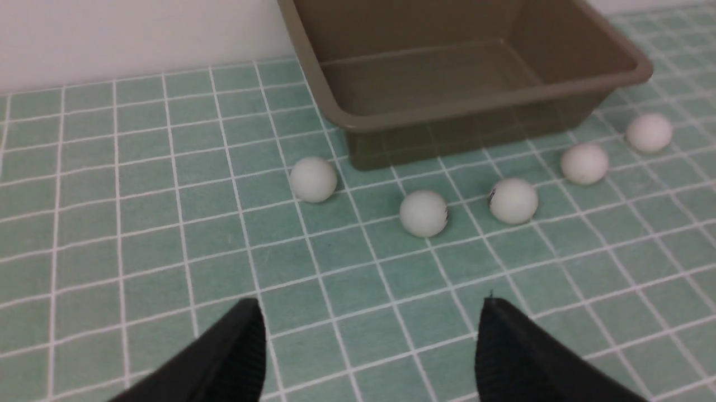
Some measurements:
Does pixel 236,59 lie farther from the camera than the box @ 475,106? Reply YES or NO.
YES.
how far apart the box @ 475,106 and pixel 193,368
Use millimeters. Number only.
356
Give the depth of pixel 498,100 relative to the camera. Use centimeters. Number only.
41.0
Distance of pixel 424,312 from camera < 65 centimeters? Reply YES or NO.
YES.
